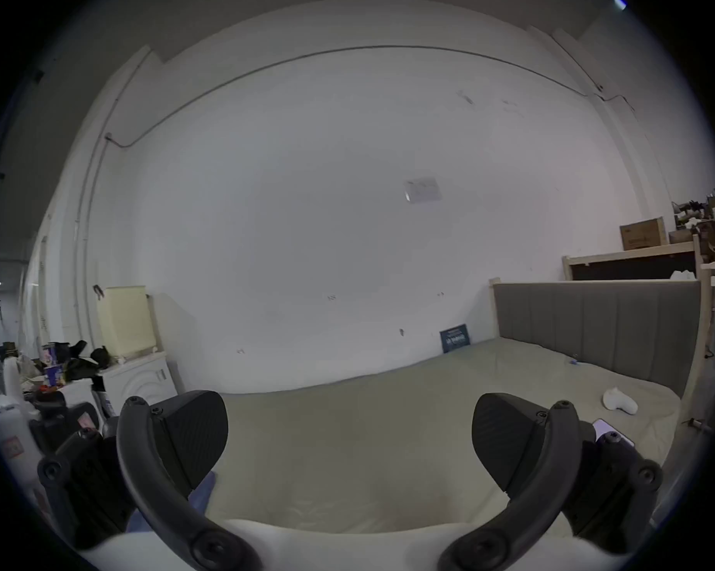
I'd like the distance from the camera to the point at [256, 377]. (Unit: feet)
=> Close to 3.9 feet.
How long would a straight line from the point at [285, 167] to the point at [444, 270] be? (Unit: feet)
=> That's roughly 3.8 feet.
Depth estimate for the point at [444, 270], please. (Unit: feet)
=> Maybe 4.0 feet.
I'd like to know the distance between the point at [205, 306] and the point at [336, 190]. (Unit: feet)
=> I get 3.6 feet.
How far into the scene is the point at [336, 190], counting from the camera? (Unit: feet)
=> Roughly 4.0 feet.
From where the camera stands, is the point at [454, 424] or the point at [323, 208] closer?
=> I'd say the point at [454, 424].
Range to the point at [285, 167]? (Unit: feet)
=> That's 4.0 feet.
